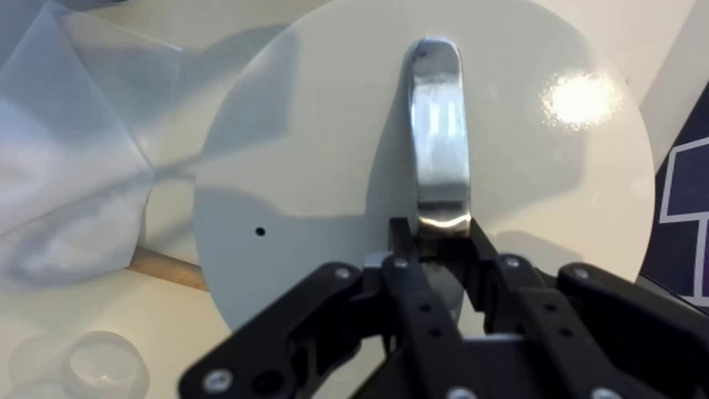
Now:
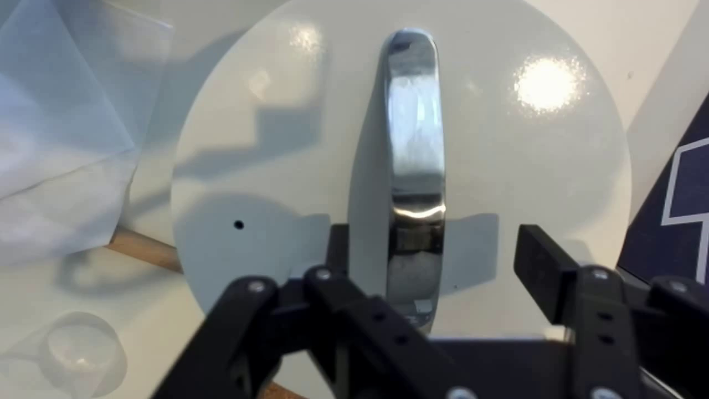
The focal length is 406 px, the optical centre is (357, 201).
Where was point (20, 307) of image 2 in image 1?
[40, 330]
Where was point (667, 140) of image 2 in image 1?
[663, 140]
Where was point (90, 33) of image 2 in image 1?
[99, 57]
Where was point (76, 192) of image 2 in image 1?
[93, 216]
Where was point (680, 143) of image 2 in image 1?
[675, 143]
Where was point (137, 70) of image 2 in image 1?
[149, 92]
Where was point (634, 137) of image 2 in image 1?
hidden
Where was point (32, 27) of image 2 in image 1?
[39, 53]
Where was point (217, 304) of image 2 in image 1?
on the gripper
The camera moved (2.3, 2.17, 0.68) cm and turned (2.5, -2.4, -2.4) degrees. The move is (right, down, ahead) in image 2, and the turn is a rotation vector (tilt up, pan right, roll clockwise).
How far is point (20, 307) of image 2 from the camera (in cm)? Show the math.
In image 1: (40, 330)
Lens distortion: small
Corrected for the turn = (40, 330) rotated by (-2.5, 2.4, 2.4) degrees = (57, 332)
Shift in x = 57 - 20 = 37 px
Pixels from centre = 57 - 357 = -300 px
Depth = (focal length × move right - pixels from centre × move ahead) / shift = (406 × 2.3 - (-300) × 0.68) / 37 = (933.8 - (-204)) / 37 = 1137.8 / 37 = 30.8 cm
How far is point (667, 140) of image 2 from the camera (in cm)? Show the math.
In image 1: (663, 140)
Lens distortion: small
Corrected for the turn = (663, 140) rotated by (-2.5, 2.4, 2.4) degrees = (691, 170)
Shift in y = 170 - 140 = 30 px
Pixels from centre = 170 - 201 = -31 px
Depth = (focal length × move down - pixels from centre × move ahead) / shift = (406 × 2.17 - (-31) × 0.68) / 30 = (881.02 - (-21.08)) / 30 = 902.1 / 30 = 30.1 cm
